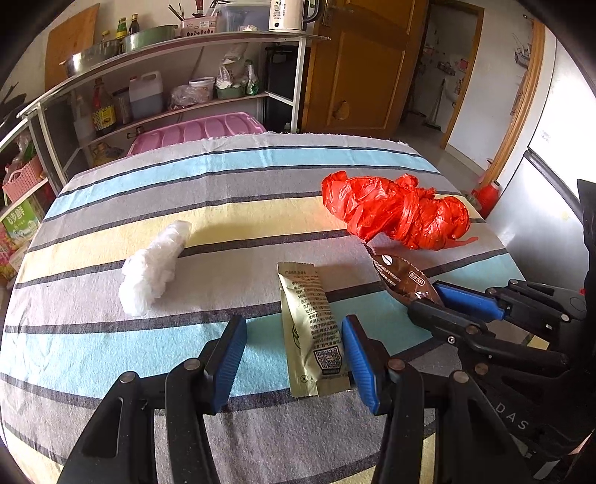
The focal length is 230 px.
Quick one: the spot at [386, 285] or the spot at [263, 359], which is farther out from the camera? Tell me briefly. Answer: The spot at [386, 285] is further away.
So how far away from us is the spot at [466, 179] in this picture? Tell me briefly. Answer: I'd estimate 61.6 inches.
If I'm looking through this camera, how far away is the spot at [354, 387]? Tell me briefly. Answer: It's 4.2 inches away.
